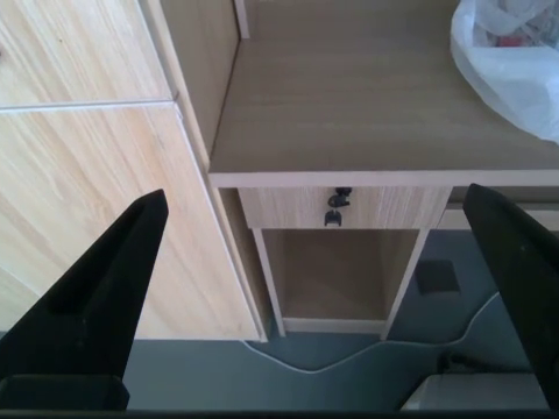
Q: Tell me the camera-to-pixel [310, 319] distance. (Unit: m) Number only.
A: 0.946
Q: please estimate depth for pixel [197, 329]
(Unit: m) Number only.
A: 0.907
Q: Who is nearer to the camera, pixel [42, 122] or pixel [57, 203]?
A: pixel [42, 122]
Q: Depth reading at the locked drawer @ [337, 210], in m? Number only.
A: 0.541
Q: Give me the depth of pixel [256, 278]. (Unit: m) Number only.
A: 0.808
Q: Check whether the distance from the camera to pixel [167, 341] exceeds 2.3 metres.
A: No
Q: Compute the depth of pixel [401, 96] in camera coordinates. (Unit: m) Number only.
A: 0.556
